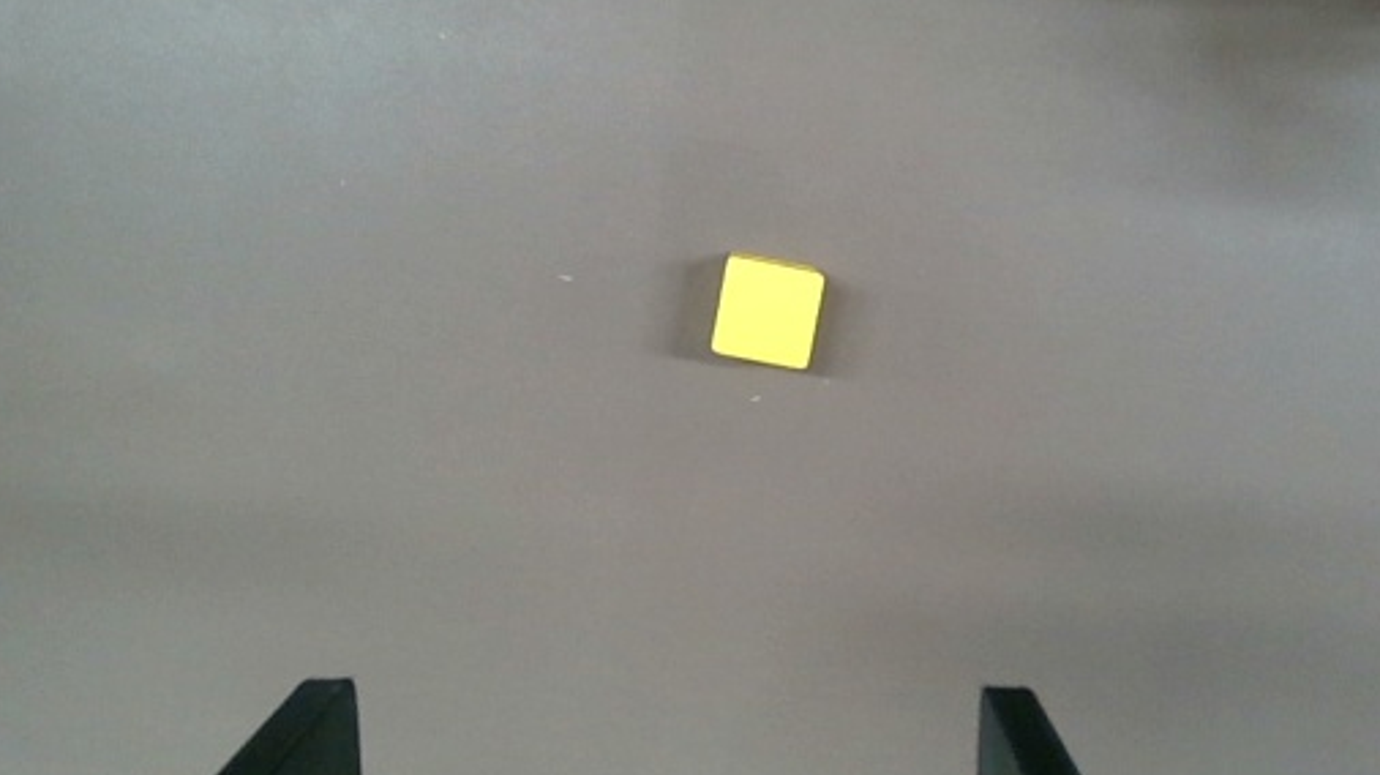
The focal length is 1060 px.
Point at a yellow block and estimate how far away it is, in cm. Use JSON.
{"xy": [770, 304], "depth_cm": 52.9}
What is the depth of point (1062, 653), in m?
0.600
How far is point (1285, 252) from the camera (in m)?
0.573
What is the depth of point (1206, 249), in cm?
57.3
